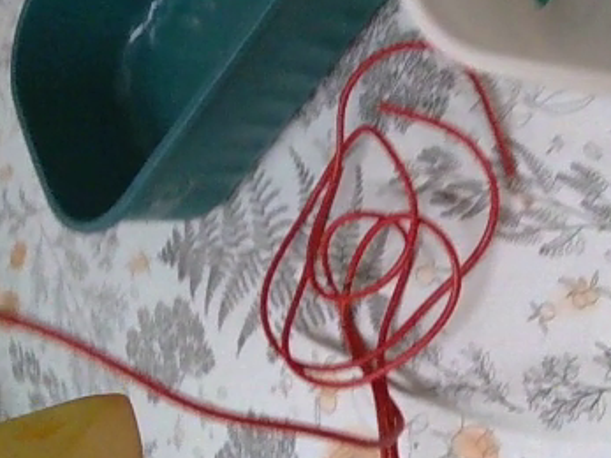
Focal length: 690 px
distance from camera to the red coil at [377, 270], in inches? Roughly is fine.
11 in.
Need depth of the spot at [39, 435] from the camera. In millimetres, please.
It's roughly 85 mm from the lens.
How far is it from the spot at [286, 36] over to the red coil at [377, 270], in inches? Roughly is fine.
4 in
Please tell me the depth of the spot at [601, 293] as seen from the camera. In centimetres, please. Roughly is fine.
22 cm, roughly.
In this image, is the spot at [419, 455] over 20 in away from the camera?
no
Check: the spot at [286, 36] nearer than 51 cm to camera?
yes
